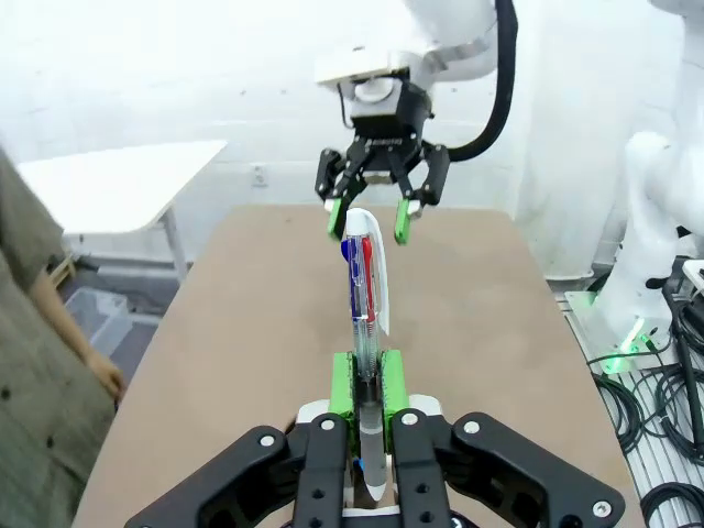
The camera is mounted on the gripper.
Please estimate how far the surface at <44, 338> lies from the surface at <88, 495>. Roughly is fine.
approximately 10 inches

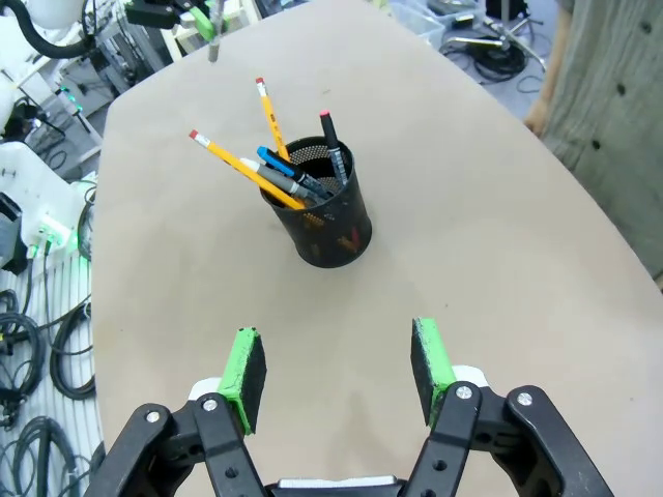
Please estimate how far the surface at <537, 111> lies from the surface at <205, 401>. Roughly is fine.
approximately 28 inches

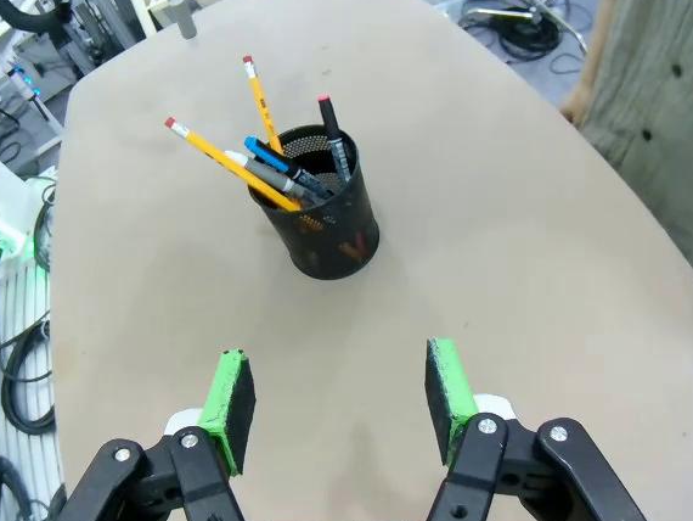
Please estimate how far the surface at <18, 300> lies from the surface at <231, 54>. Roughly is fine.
approximately 22 inches

